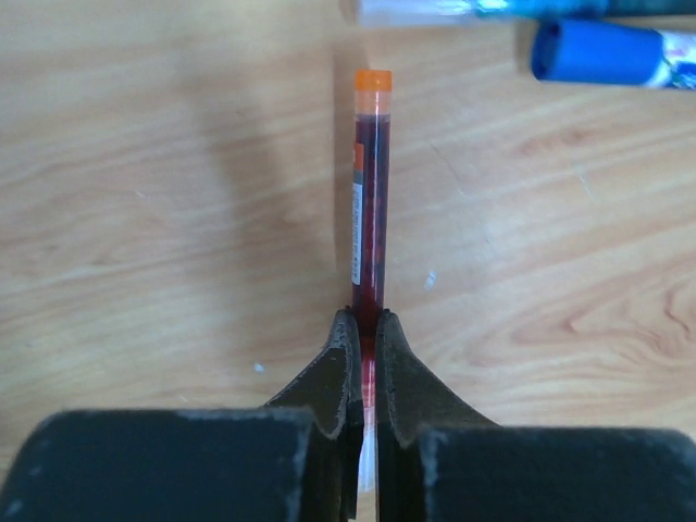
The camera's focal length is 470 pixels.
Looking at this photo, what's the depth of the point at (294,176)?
136 millimetres

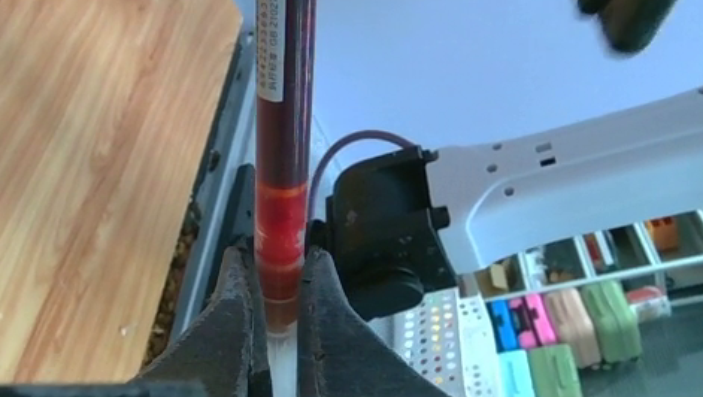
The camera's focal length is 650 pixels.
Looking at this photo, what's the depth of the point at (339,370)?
81 millimetres

